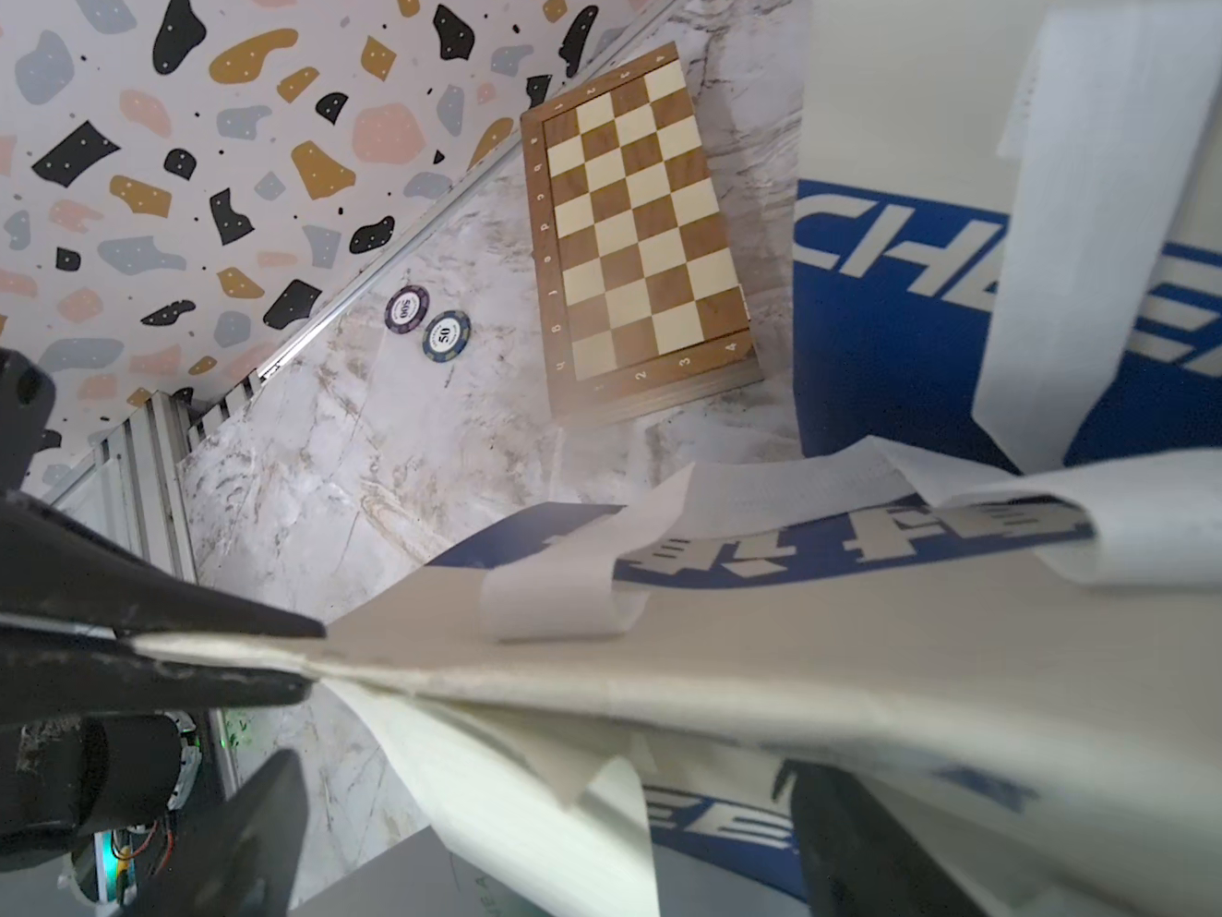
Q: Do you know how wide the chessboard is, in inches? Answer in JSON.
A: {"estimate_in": 4.7}
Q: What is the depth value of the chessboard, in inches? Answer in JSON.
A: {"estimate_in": 15.1}
